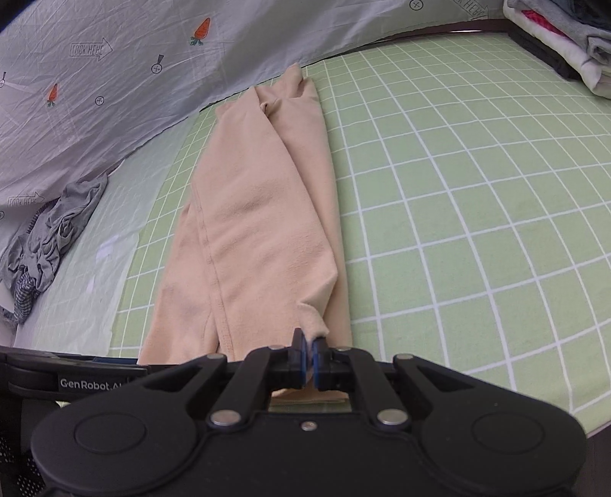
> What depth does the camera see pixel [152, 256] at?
Roughly 31.3 cm.
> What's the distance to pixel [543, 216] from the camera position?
Roughly 16.6 cm.
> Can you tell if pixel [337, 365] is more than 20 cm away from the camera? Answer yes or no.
No.
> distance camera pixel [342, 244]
Roughly 22.1 cm.
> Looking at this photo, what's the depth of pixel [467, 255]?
Roughly 17.9 cm.
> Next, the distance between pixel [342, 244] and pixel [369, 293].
Roughly 4.8 cm.
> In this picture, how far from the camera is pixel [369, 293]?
Roughly 19.2 cm.
